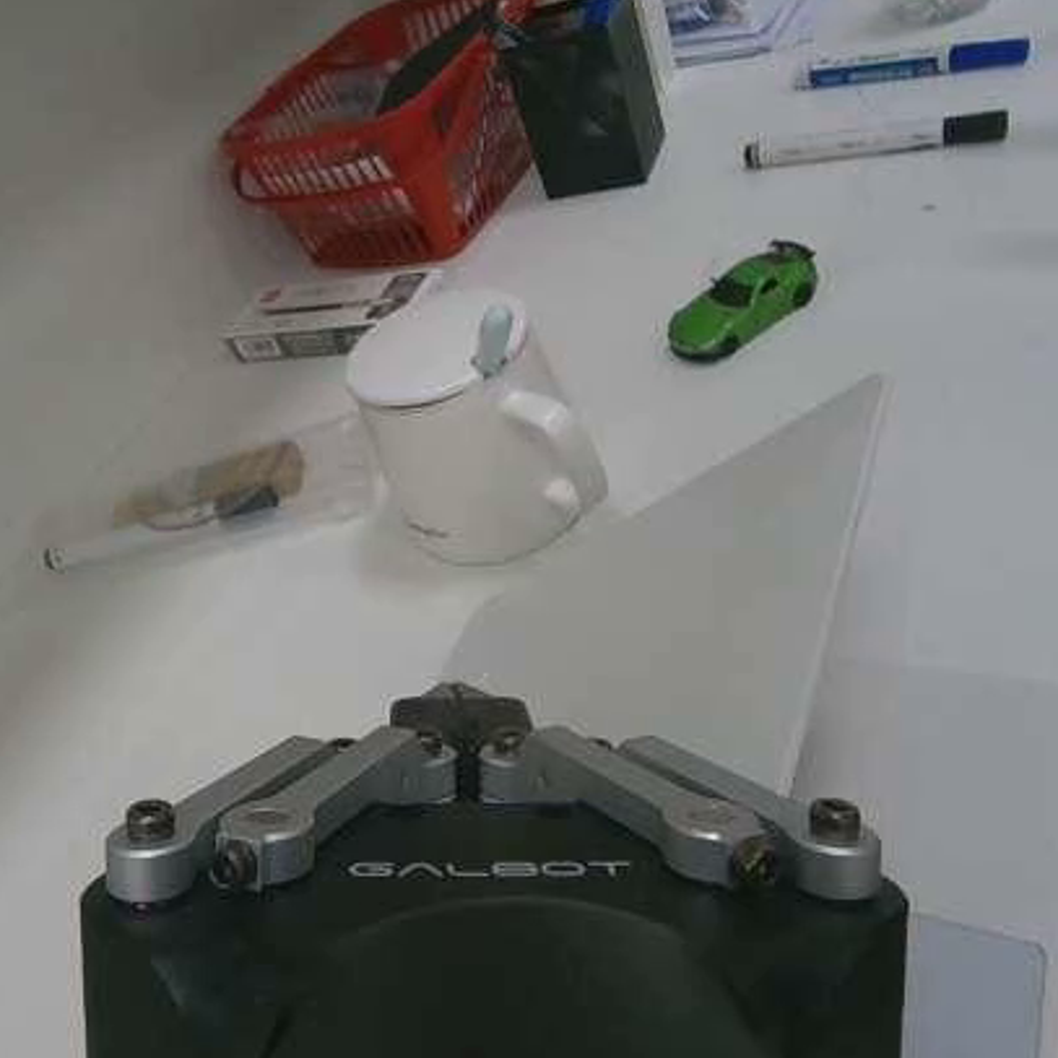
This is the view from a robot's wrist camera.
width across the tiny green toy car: 33 mm
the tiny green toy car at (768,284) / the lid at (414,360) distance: 201 mm
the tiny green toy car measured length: 86 mm
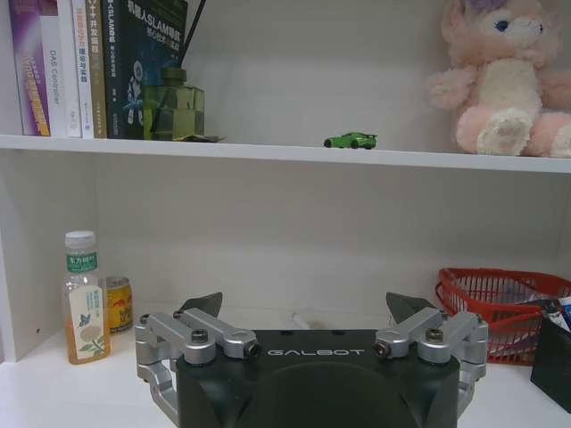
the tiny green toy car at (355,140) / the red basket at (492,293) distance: 479 mm
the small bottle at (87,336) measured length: 207 mm
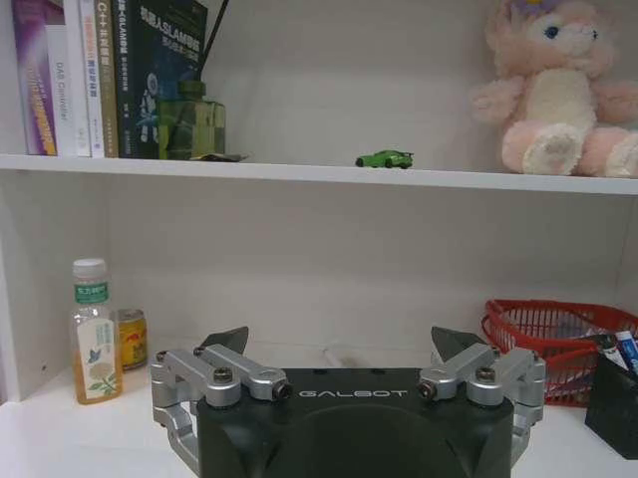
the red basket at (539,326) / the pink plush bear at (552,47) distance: 476 mm
